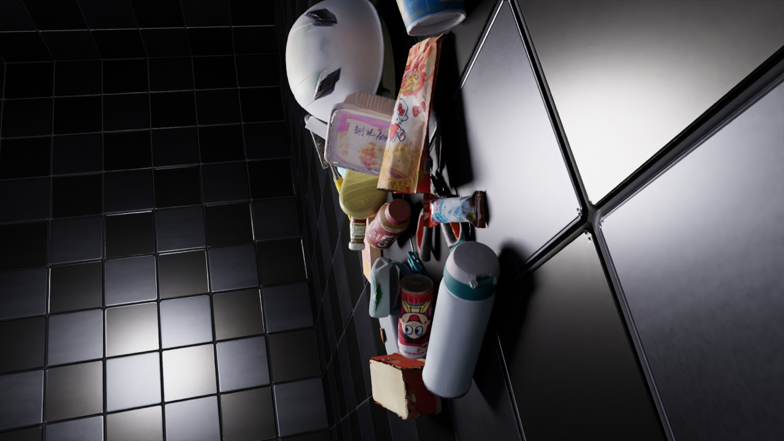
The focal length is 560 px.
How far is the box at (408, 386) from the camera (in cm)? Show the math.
Edge pixels: (372, 398), (440, 398)
Real size across the line of sight ≈ 11.6 cm
Apparent size = 440 − 372 = 68 px
Depth = focal length × real size / apparent size = 560 × 11.6 / 68 = 95.5 cm
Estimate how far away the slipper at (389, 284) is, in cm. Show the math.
Edge pixels: (395, 260), (376, 318)
Real size across the line of sight ≈ 10.5 cm
Apparent size = √((395 − 376)² + (318 − 260)²) = 61 px
Depth = focal length × real size / apparent size = 560 × 10.5 / 61 = 96.4 cm
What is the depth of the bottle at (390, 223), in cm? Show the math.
Edge pixels: (407, 201), (370, 246)
Real size across the line of sight ≈ 10.1 cm
Apparent size = √((407 − 370)² + (246 − 201)²) = 58 px
Depth = focal length × real size / apparent size = 560 × 10.1 / 58 = 97.5 cm
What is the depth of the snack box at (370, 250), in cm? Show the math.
Edge pixels: (372, 217), (367, 280)
Real size across the line of sight ≈ 13.9 cm
Apparent size = √((372 − 367)² + (280 − 217)²) = 63 px
Depth = focal length × real size / apparent size = 560 × 13.9 / 63 = 123.6 cm
